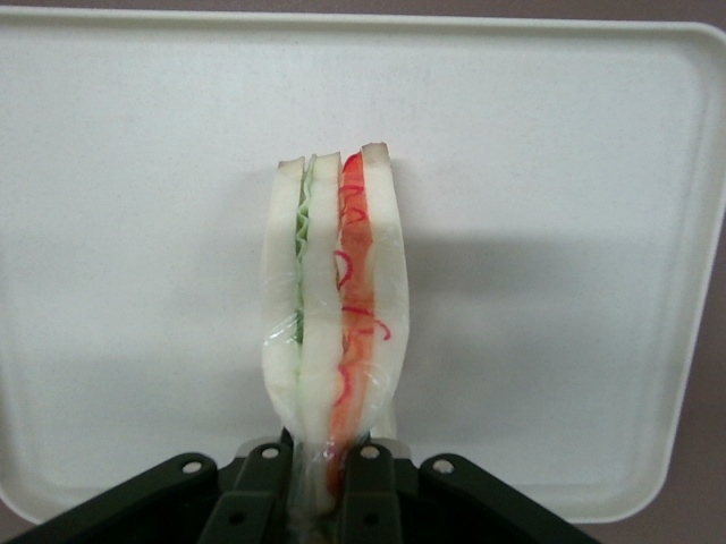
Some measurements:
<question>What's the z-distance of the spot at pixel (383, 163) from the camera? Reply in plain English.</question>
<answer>Close to 18.0 centimetres.</answer>
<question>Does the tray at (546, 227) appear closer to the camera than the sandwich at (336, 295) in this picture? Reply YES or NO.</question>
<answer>NO</answer>
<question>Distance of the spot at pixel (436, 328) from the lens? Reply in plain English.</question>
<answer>Depth: 23.6 centimetres.</answer>
